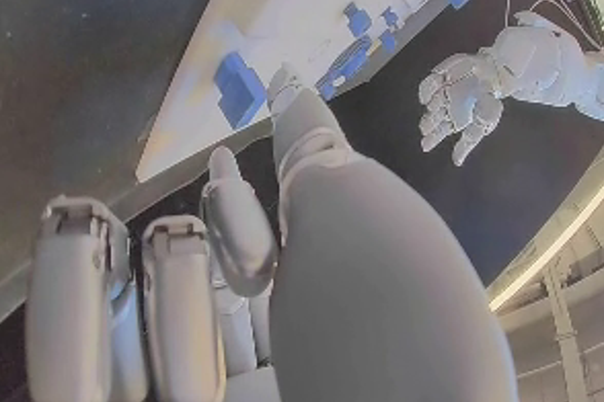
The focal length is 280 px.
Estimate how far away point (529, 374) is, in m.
2.117
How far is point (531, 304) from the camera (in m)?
2.503
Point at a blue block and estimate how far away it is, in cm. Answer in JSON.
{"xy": [241, 93], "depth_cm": 12.3}
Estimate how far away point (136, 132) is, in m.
0.124
